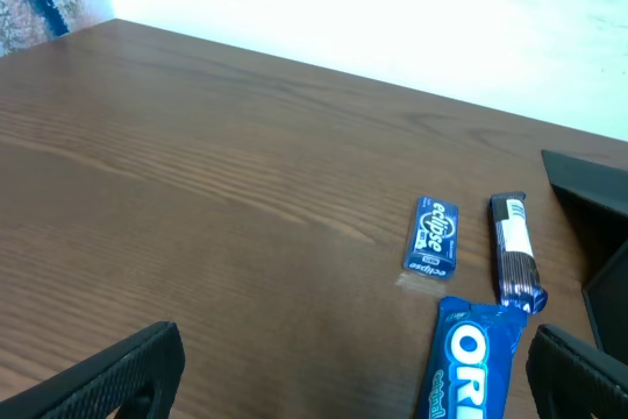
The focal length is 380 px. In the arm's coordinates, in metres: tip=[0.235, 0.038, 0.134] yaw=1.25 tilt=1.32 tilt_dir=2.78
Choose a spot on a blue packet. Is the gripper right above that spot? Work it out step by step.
Blue packet: at (480, 327)
Spot straight below the gripper: below the image
Error right in the image ≈ 0.099 m
Error up in the image ≈ 0.080 m
Image right, in the arm's axes = (cos(yaw), sin(yaw)) = (cos(1.25), sin(1.25)) = (0.315, 0.949)
Image up, in the arm's axes = (-sin(yaw), cos(yaw)) = (-0.949, 0.315)
Move = error right · image right + error up · image up = 0.099 · (0.315, 0.949) + 0.080 · (-0.949, 0.315) = (-0.045, 0.119) m
New position = tip + move = (0.235, 0.038) + (-0.045, 0.119) = (0.190, 0.157) m
Length of the move = √((-0.045)² + 0.119²) = 0.127 m
Lined up (within 0.02 m)? 0.127 ≥ 0.02, so no
